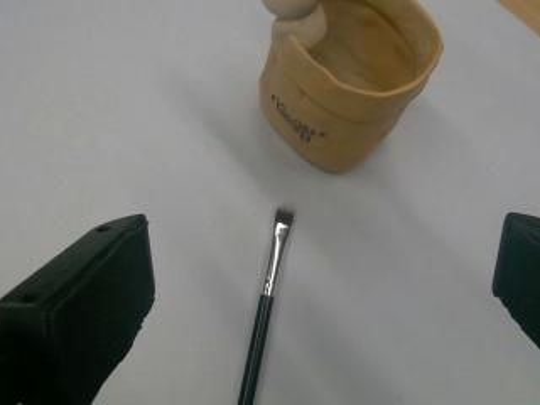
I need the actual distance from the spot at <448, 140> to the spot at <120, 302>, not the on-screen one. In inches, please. Taking depth into account, the spot at <448, 140> and the spot at <120, 302> are 9.0 in apart.
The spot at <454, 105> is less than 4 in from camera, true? No
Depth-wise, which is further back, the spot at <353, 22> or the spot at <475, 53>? Comparing the spot at <475, 53> and the spot at <353, 22>, the more distant object is the spot at <475, 53>.
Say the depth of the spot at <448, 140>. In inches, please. The distance between the camera and the spot at <448, 140> comes out to 9.3 in.
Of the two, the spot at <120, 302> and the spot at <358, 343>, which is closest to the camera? From the camera's viewpoint, the closer of the spot at <120, 302> and the spot at <358, 343> is the spot at <120, 302>.
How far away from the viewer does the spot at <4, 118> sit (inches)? The range from the camera to the spot at <4, 118> is 8.9 in.
